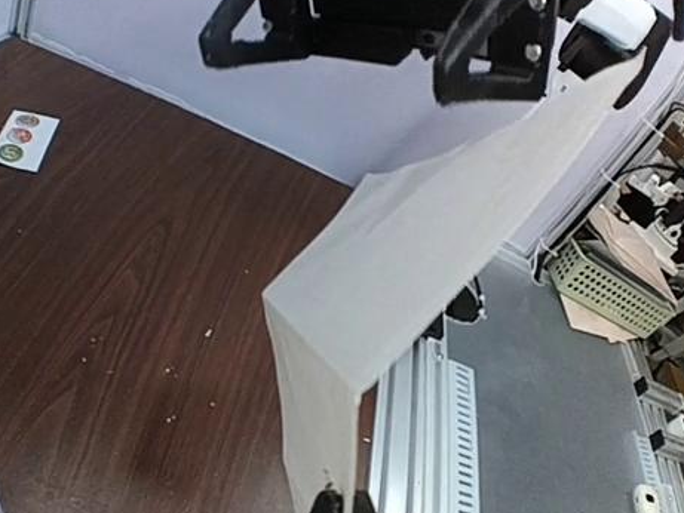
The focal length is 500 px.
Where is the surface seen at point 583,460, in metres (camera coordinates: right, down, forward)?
(0.320, 0.269, 0.571)

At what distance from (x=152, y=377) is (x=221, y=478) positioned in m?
0.106

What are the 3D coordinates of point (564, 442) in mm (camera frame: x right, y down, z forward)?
(290, 243, 578)

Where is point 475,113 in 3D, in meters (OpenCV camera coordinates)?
(0.198, -0.212, 0.703)

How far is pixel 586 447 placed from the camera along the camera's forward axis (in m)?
0.593

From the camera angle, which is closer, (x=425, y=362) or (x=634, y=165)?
(x=425, y=362)

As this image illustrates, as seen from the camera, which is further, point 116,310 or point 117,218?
point 117,218

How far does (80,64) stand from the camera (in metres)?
0.677

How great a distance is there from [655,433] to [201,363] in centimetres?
69.7

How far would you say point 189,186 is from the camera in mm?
600

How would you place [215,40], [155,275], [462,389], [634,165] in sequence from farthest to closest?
[634,165] → [462,389] → [155,275] → [215,40]

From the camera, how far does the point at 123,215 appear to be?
20.31 inches

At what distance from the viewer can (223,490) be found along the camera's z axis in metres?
0.364

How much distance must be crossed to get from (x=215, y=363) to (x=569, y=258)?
63.8 centimetres

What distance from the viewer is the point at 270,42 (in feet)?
0.701

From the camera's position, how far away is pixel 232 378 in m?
0.443

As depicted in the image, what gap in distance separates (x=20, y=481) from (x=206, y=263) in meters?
0.300

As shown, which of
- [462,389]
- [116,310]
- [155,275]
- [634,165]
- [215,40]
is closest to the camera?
[215,40]

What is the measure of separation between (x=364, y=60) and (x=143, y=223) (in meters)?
0.375

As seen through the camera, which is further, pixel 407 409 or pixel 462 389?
pixel 462 389

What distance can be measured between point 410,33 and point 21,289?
39.5cm

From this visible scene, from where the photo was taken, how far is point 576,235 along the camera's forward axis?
0.812m

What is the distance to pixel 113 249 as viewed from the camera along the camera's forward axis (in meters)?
0.479
